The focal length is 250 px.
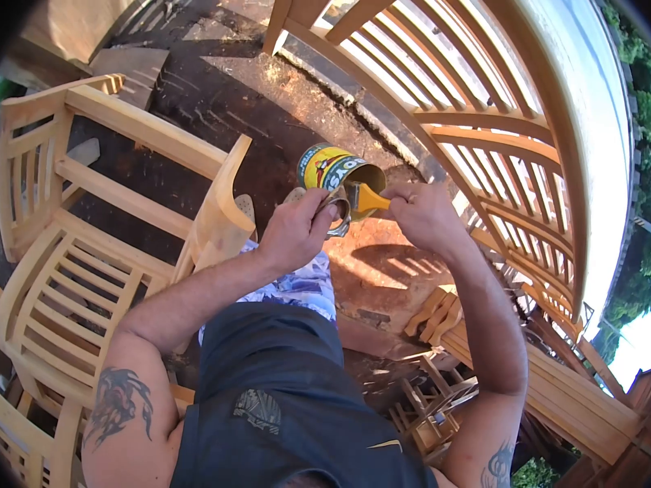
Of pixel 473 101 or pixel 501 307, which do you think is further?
pixel 473 101

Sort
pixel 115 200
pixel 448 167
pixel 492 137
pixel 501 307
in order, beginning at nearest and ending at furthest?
1. pixel 501 307
2. pixel 492 137
3. pixel 115 200
4. pixel 448 167

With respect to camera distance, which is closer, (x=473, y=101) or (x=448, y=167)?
(x=473, y=101)

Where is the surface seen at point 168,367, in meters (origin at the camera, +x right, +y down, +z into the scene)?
(-1.183, 0.901, 1.440)

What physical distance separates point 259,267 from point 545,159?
62.0 centimetres

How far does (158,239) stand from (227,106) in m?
0.78

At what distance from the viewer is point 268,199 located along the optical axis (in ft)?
3.85

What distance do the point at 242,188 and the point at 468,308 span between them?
1.13 meters

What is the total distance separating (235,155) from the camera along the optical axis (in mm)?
707

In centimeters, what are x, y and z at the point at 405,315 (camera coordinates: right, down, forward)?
(64.1, 57.0, 189.2)

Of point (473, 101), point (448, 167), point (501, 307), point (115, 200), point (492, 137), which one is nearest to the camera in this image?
point (501, 307)

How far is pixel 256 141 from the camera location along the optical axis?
42.18 inches

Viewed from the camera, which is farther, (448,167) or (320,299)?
(448,167)

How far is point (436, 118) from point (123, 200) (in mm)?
1056

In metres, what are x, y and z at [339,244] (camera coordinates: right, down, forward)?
(0.080, 0.005, 1.433)

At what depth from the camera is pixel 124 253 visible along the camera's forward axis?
0.78 m

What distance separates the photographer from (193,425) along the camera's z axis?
15.4 centimetres

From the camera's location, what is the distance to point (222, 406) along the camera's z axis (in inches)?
7.54

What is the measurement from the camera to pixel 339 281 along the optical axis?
1.55 metres

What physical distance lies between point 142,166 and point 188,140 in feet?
1.96

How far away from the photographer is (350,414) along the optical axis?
0.25 m

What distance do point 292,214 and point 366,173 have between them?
15.3cm

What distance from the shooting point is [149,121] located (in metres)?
0.53
